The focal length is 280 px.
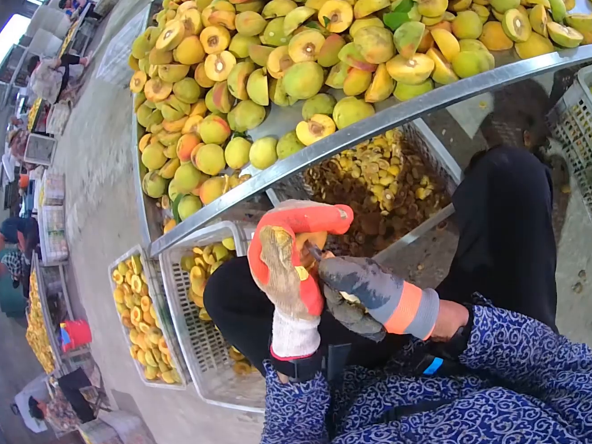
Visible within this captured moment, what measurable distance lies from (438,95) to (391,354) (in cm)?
37.5

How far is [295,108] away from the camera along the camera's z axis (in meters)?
0.473

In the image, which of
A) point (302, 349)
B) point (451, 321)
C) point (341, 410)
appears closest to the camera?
point (451, 321)

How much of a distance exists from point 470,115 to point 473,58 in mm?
464

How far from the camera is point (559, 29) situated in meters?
0.201

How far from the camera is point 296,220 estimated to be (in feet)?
0.826

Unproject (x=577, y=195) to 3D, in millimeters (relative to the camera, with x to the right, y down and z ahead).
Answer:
(797, -84, 484)

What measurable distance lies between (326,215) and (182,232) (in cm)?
34.9

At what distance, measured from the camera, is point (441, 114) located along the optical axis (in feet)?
2.304

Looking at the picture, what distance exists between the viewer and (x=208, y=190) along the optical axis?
0.507m

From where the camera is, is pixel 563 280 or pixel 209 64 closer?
pixel 209 64

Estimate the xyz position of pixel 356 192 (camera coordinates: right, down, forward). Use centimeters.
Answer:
(16.4, -8.1, 73.5)

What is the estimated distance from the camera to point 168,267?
2.670 feet

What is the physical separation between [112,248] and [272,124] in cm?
152.1

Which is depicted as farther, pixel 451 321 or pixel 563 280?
pixel 563 280

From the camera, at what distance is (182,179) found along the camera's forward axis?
0.513 metres

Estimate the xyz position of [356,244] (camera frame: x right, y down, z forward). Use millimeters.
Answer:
(157, 61, 716)

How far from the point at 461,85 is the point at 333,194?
1.667 feet

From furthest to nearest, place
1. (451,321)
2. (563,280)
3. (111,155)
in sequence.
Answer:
(111,155), (563,280), (451,321)

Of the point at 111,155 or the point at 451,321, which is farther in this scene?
the point at 111,155

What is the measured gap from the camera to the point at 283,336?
29.8 centimetres

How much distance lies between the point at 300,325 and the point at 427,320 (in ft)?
0.453

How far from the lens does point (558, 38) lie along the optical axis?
0.206m
